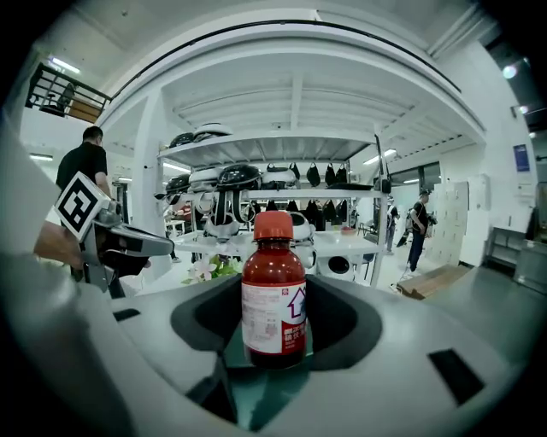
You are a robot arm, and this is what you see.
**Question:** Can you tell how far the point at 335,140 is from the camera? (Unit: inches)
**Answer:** 34.1 inches

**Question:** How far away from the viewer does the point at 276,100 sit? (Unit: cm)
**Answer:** 162.0 centimetres

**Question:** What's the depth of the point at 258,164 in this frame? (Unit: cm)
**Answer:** 148.4 centimetres

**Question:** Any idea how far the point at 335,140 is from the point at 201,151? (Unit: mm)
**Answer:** 1145 millimetres

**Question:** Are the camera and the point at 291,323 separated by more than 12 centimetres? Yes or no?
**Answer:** no

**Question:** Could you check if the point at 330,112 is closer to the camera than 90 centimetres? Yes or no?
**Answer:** no

